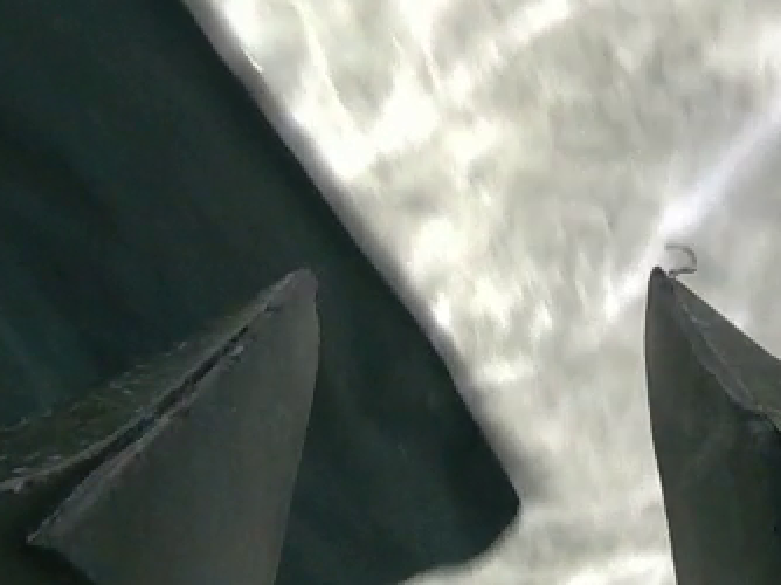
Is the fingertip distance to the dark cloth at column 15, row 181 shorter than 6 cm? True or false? False
